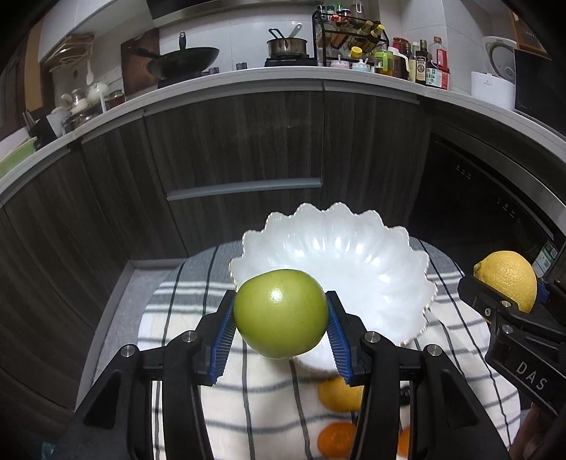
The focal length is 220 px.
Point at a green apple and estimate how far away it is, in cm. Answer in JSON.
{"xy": [279, 307], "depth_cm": 8.7}
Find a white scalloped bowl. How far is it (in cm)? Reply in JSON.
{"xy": [356, 257], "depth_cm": 35.9}
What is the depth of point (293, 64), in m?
0.62
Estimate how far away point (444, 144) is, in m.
0.51
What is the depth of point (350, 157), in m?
0.68
